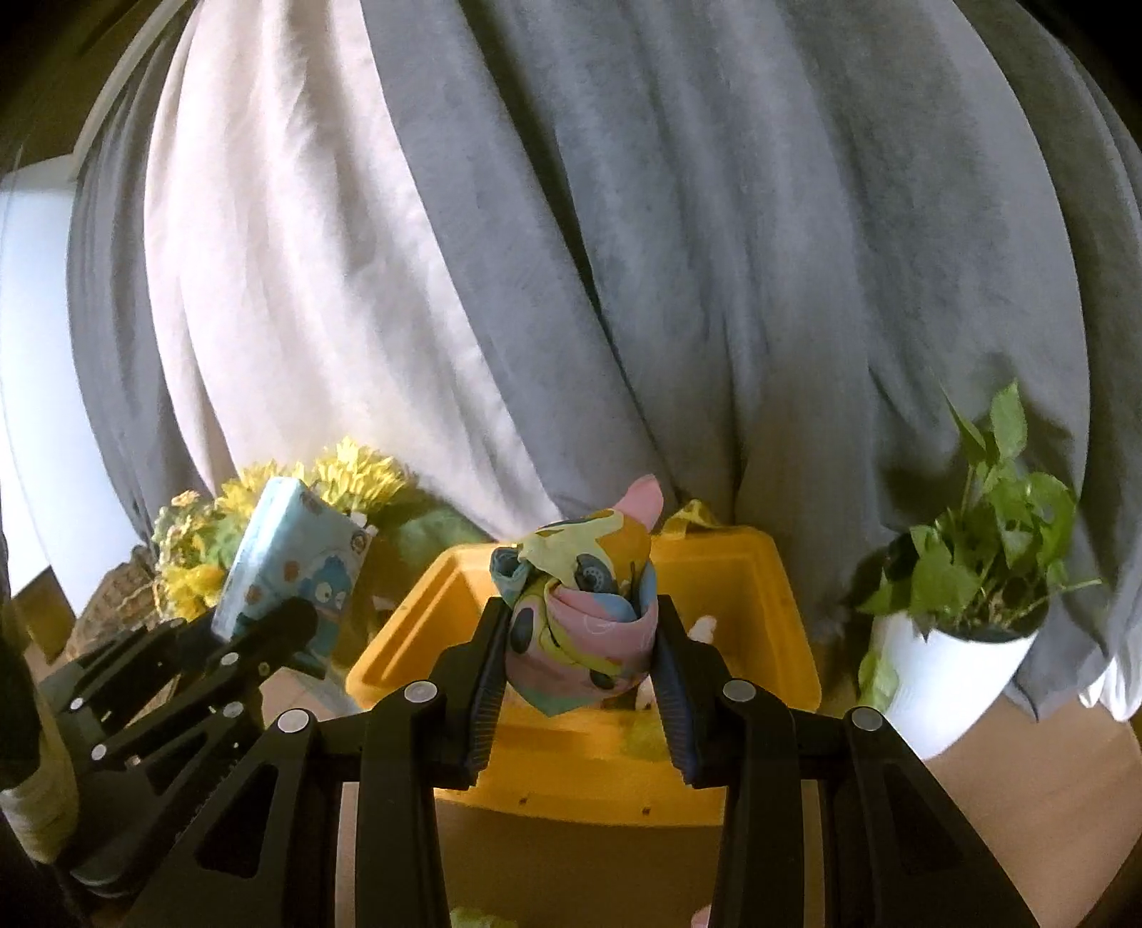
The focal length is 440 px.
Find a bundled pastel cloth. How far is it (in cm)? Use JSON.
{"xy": [577, 584], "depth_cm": 10.6}
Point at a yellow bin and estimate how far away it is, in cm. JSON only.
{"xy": [589, 749], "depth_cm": 20.6}
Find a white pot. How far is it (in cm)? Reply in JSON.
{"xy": [933, 687], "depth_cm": 18.8}
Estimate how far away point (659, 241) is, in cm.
26.9
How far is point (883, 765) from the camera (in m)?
0.050
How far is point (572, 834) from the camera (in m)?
0.254
